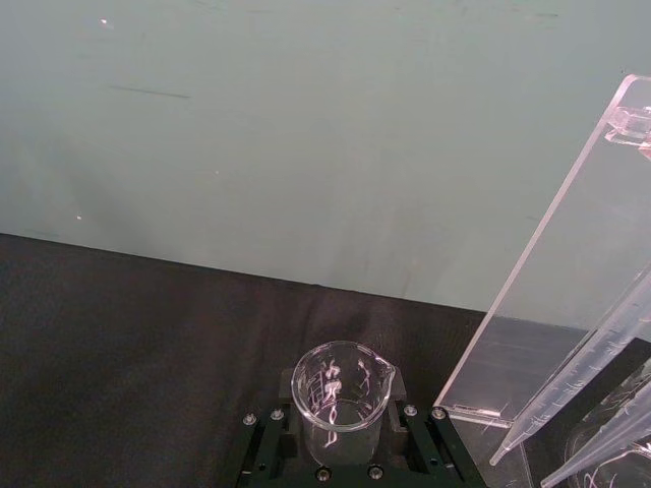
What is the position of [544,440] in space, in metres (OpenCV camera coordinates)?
(0.127, 0.113, 0.228)

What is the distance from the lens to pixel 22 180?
0.730 meters

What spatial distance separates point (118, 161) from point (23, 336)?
1.683 ft

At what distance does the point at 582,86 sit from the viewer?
0.510 metres

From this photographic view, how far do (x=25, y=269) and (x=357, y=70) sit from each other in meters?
0.443

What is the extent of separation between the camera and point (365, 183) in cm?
65.7

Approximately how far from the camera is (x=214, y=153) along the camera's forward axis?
0.647m

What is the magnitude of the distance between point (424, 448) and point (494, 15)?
516 millimetres

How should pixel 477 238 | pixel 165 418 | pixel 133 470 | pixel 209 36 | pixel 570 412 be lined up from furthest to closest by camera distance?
pixel 477 238 → pixel 209 36 → pixel 570 412 → pixel 165 418 → pixel 133 470

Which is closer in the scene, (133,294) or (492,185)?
(133,294)

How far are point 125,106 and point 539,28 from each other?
580 mm

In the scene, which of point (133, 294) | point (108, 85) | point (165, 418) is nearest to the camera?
point (165, 418)

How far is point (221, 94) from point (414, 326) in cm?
46.4

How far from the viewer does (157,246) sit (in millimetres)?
810

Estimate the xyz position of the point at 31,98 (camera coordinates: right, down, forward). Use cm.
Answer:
(-45.5, -22.9, 61.6)

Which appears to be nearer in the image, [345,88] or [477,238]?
[345,88]

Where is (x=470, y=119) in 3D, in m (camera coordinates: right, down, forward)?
(0.206, -0.177, 0.561)

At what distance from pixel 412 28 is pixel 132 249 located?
663mm

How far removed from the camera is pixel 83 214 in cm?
77.0

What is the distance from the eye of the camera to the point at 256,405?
0.221m

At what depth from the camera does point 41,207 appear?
77.5 centimetres

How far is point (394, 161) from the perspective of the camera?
2.041 ft

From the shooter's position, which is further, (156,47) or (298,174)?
(298,174)
